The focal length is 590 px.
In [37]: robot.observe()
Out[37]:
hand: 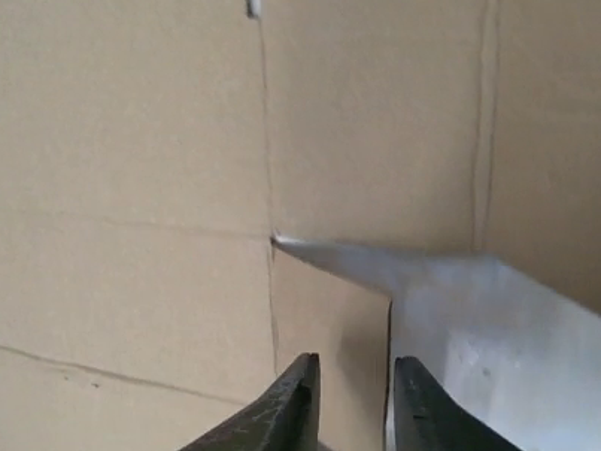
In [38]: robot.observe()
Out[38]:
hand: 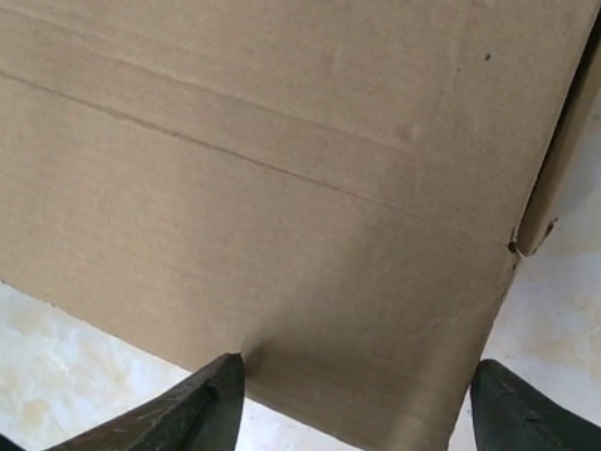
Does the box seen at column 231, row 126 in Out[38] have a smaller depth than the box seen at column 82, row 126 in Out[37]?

Yes.

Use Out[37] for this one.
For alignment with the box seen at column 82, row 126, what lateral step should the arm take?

Left: 8.9 cm.

